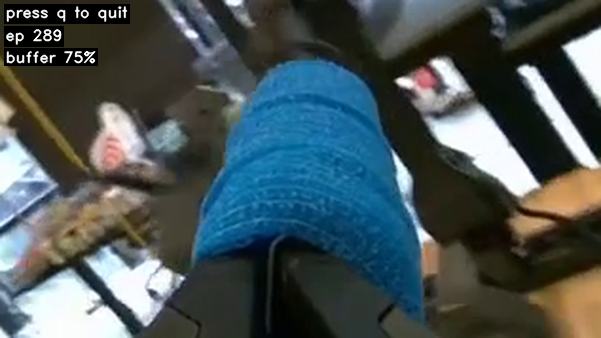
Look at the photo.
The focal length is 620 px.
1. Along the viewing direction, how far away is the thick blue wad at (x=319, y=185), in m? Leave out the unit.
0.106
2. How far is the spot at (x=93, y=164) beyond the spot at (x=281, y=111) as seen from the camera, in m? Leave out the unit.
3.439
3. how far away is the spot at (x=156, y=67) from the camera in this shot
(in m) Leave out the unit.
3.547
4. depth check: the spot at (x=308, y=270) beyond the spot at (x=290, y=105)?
no
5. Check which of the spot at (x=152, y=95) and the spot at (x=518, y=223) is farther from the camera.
spot at (x=152, y=95)
